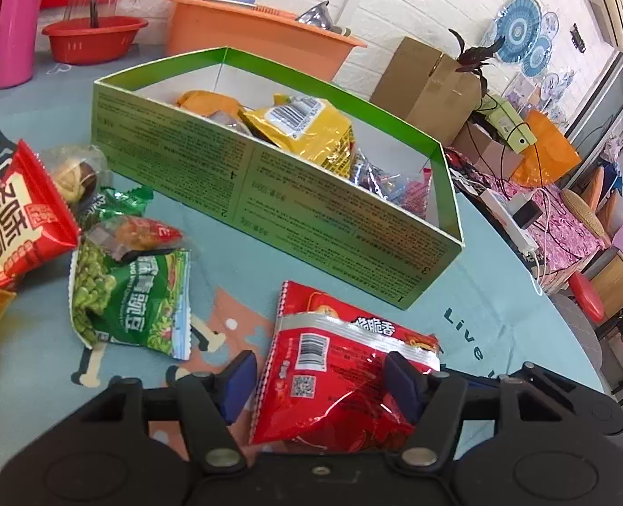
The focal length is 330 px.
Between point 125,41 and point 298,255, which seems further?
point 125,41

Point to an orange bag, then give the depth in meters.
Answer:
[205, 101], 0.263 meters

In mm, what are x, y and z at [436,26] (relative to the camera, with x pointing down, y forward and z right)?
(-658, 739, 346)

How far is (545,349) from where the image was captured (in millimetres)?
271

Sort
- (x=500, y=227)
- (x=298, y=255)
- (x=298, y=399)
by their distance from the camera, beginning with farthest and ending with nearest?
1. (x=500, y=227)
2. (x=298, y=255)
3. (x=298, y=399)

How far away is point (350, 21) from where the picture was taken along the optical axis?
657 millimetres

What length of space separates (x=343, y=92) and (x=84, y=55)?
39.0cm

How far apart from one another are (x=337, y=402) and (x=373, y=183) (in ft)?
0.484

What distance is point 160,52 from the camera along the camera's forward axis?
473 millimetres

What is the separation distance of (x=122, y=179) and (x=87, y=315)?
13.8cm

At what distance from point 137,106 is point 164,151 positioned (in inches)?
1.47

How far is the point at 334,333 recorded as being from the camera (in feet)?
0.492

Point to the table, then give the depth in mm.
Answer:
[232,262], 206 mm

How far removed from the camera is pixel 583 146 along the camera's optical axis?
1799 millimetres

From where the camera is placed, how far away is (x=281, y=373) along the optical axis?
0.445 ft

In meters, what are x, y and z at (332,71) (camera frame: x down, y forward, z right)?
(-0.301, 0.492, 0.032)

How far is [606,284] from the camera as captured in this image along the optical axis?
5.544 feet

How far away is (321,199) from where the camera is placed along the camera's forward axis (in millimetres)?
194

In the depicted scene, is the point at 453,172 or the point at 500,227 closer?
the point at 500,227

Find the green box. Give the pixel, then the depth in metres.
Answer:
(277,217), 0.210 metres

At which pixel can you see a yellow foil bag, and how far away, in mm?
(308, 128), 196 mm
